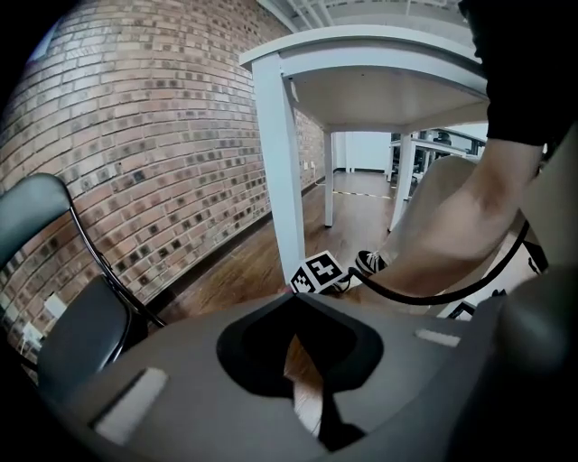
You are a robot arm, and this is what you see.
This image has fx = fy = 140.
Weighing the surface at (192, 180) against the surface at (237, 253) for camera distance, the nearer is the surface at (192, 180).
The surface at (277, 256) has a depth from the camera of 32.9 in.
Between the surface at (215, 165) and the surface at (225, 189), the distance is 6.4 in.
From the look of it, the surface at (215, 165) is 28.1 in from the camera.
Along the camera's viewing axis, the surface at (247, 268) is 30.2 in out.
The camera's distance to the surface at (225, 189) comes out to 31.9 in.
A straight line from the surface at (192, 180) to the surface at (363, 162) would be 141.6 in long.
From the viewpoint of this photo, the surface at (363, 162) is 119.1 in away.
